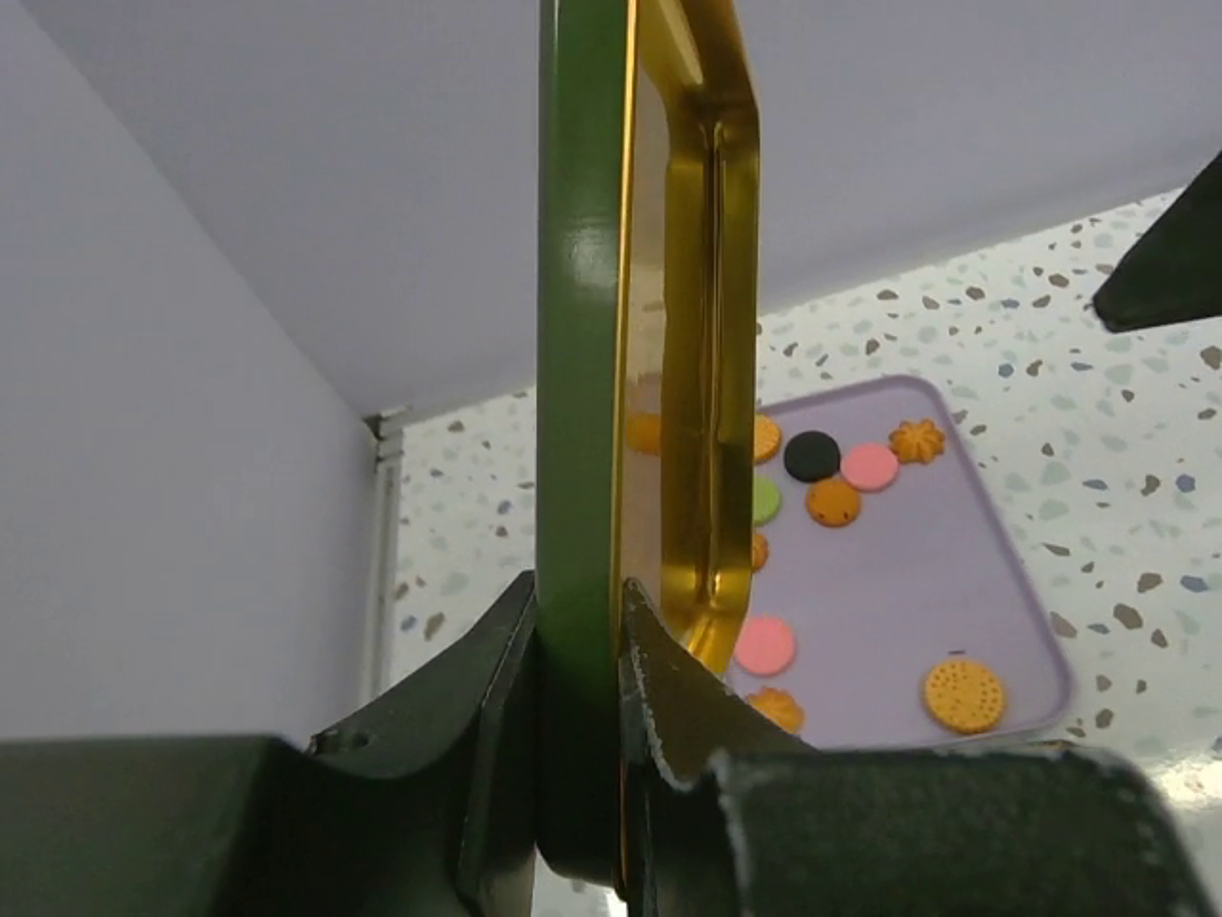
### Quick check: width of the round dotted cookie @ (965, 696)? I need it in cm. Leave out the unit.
4.8

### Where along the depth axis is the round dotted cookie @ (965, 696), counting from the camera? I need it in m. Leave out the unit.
0.472

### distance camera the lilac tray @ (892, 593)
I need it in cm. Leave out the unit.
53.5

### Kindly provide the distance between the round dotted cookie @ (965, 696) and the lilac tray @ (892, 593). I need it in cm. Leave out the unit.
8.7

